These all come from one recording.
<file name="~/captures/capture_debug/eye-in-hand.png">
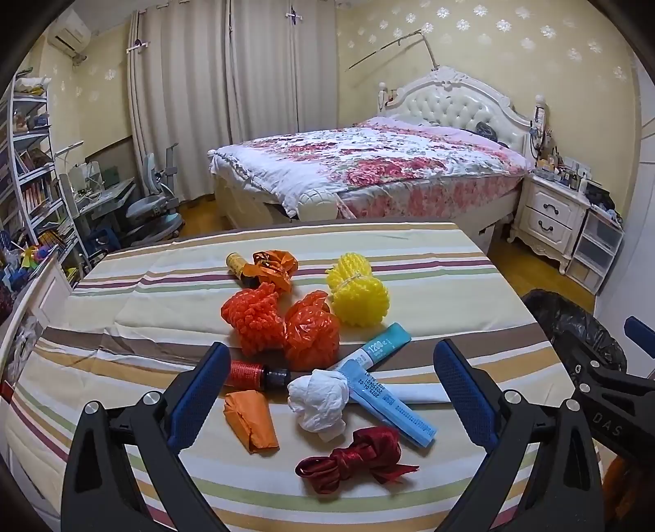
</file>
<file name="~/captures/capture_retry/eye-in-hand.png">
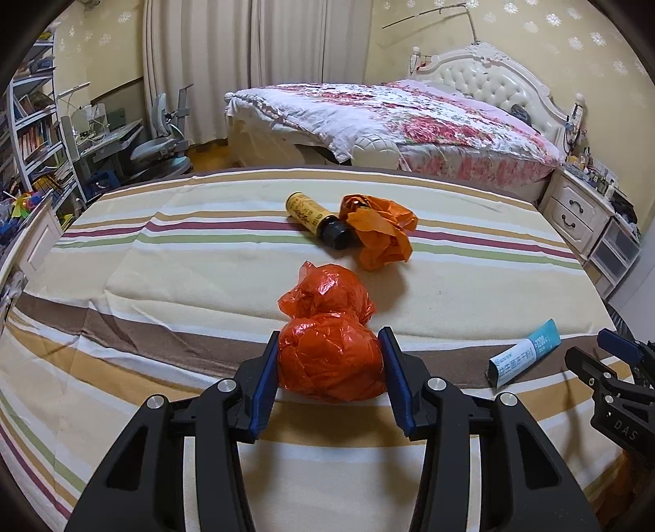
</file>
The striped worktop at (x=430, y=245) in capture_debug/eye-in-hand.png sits 0.352 m from the camera.
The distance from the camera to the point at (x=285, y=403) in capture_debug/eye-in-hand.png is 0.181 m.
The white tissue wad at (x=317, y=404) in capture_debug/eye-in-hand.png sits 0.147 m from the camera.
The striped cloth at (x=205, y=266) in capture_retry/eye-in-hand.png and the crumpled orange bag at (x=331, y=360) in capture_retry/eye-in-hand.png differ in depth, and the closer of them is the crumpled orange bag.
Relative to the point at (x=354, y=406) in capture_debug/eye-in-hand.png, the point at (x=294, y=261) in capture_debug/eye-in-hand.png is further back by 0.102 m.
